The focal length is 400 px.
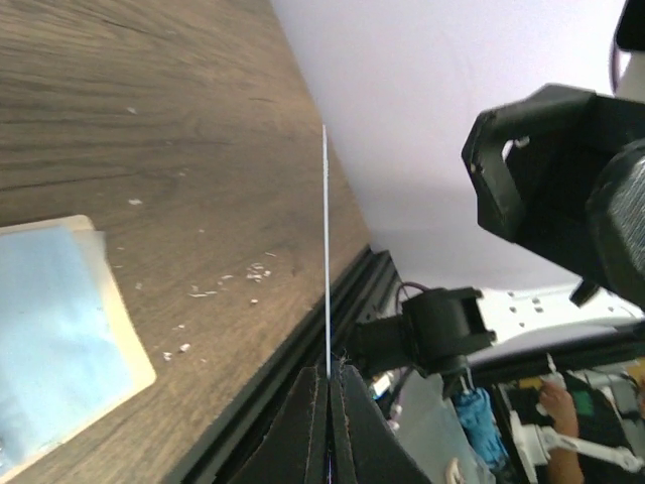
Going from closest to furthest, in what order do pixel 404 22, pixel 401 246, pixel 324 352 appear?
pixel 324 352 < pixel 404 22 < pixel 401 246

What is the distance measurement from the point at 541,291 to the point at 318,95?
51.1 cm

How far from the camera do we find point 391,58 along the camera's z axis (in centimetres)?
67.7

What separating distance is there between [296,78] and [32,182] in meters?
0.516

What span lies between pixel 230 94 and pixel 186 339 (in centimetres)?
28.6

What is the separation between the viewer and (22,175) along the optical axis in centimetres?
20.9

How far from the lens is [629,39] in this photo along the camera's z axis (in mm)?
163

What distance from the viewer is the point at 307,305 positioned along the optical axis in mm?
433

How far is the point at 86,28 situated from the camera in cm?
28.3

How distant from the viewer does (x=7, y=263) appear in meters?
0.179

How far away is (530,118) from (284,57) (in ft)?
1.949

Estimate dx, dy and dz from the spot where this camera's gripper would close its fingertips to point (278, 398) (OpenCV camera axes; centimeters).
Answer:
(-4.1, 9.6, 24.0)

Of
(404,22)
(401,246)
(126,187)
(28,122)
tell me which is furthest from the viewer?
(401,246)

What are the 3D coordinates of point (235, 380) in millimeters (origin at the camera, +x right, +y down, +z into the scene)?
(-69, 102, 297)

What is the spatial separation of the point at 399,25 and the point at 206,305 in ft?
1.942

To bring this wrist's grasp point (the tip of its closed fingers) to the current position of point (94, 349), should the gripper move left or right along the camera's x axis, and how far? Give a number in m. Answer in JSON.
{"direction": "left", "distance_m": 0.121}

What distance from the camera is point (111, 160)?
10.37 inches

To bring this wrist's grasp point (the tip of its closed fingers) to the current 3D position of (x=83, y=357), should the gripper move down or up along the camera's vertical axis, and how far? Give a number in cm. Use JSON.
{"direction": "down", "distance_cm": 2.2}

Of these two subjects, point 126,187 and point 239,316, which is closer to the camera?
point 126,187

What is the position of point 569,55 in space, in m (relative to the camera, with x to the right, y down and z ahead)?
(0.371, -0.289, 0.595)

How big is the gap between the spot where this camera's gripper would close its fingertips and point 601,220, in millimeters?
85

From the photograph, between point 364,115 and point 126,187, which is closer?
point 126,187

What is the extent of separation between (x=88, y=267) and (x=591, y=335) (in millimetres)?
774

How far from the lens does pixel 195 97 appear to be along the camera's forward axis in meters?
0.376

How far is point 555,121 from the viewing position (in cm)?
13.3

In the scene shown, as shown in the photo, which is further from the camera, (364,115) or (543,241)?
(364,115)

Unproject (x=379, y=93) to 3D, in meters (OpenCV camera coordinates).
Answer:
(0.094, -0.269, 0.697)
